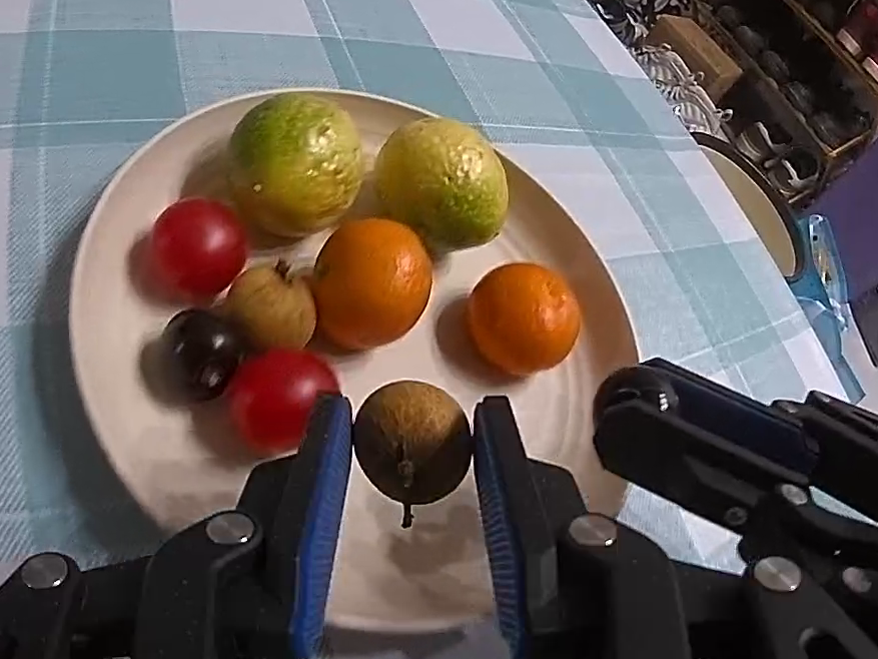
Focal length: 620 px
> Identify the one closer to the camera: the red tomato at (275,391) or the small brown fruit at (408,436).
the small brown fruit
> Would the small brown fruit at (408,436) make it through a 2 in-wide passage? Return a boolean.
true
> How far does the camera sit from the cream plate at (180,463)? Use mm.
180 mm
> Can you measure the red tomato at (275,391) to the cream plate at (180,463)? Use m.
0.042 m
